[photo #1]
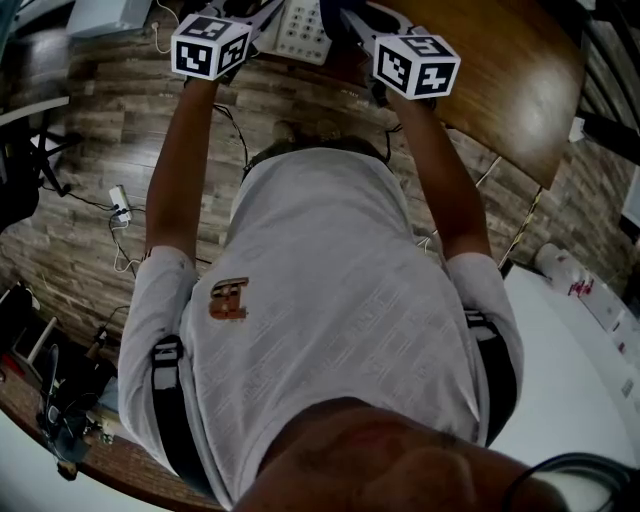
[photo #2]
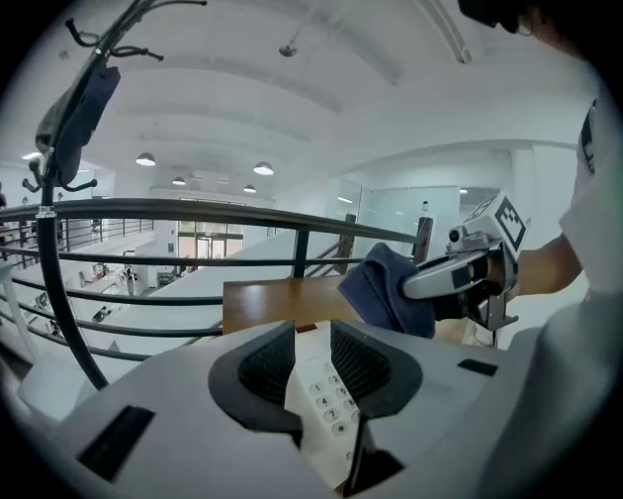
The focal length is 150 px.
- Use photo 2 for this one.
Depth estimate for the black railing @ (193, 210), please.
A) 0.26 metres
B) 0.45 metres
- B)
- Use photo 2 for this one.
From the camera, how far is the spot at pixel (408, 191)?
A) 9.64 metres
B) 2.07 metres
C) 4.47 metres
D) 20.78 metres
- C)
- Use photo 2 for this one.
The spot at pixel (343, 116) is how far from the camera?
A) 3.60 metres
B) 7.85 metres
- A)
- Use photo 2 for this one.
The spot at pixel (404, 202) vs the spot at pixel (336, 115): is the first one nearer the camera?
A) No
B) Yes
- A)
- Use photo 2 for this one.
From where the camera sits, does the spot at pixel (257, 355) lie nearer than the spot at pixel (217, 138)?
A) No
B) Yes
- B)
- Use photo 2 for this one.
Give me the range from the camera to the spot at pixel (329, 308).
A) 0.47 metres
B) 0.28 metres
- A)
